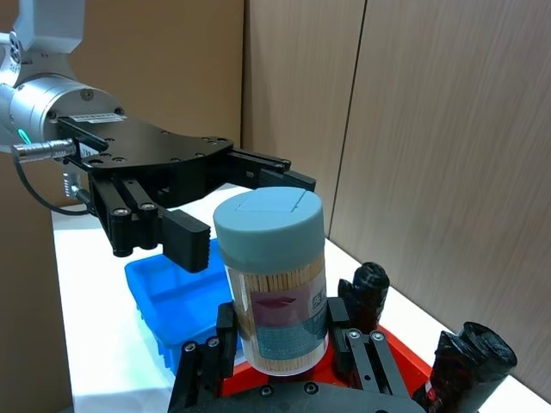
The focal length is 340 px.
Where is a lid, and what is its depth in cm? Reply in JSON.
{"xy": [270, 232], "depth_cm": 12.1}
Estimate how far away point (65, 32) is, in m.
0.21
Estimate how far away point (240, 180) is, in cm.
20.5
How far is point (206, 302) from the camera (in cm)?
54.0
